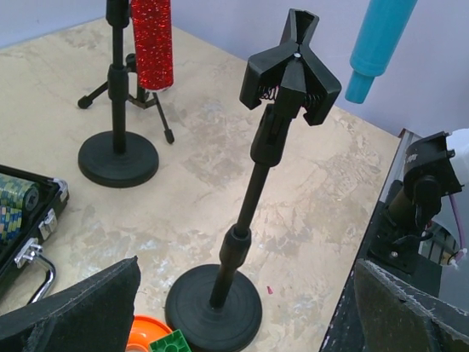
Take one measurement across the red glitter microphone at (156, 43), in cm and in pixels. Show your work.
Physical size ≈ 3.6 cm
Edge pixels: (135, 45), (171, 43)
Size in pixels = √((171 − 135)² + (45 − 43)²) = 36 px
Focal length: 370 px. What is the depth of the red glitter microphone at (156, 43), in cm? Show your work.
Depth = focal length × physical size ÷ size in pixels = 370 × 3.6 ÷ 36 = 37.0 cm
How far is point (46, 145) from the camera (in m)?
0.518
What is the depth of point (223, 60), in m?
0.818
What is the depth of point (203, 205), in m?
0.520
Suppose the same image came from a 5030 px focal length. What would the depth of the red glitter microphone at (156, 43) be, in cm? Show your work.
Depth = focal length × physical size ÷ size in pixels = 5030 × 3.6 ÷ 36 = 503.0 cm
